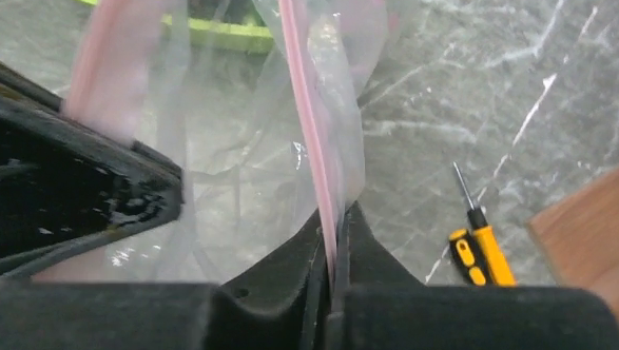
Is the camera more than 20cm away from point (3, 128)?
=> No
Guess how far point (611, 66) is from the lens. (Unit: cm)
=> Approx. 47.0cm
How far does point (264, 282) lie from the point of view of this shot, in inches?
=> Approx. 3.3in
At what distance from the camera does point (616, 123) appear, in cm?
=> Approx. 45.6cm
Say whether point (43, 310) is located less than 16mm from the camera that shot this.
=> No
